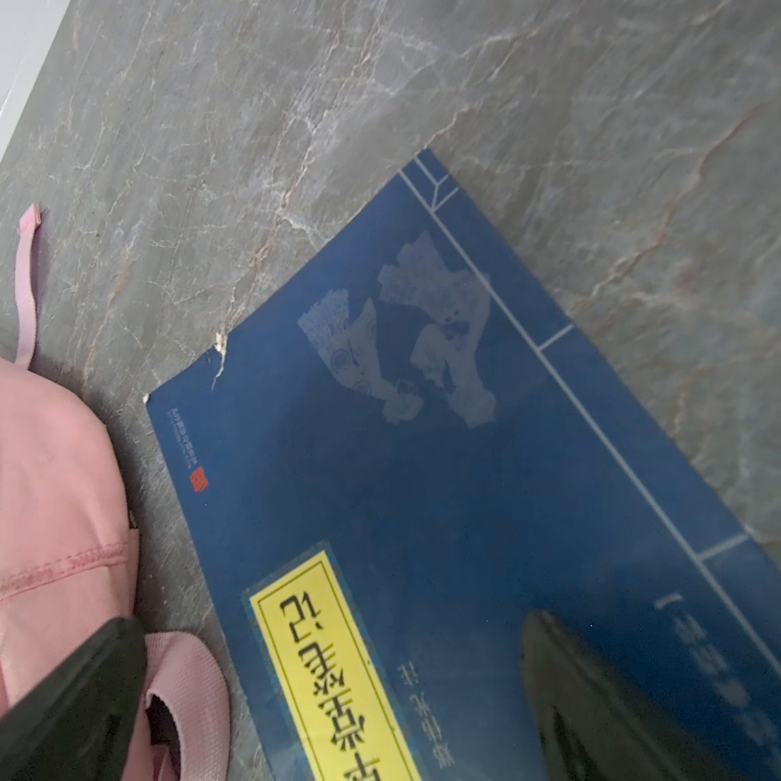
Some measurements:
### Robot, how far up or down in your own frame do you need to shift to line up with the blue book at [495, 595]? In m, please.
0.002m up

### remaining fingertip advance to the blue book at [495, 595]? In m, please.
about 0.008m

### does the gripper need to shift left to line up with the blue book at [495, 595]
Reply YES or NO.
NO

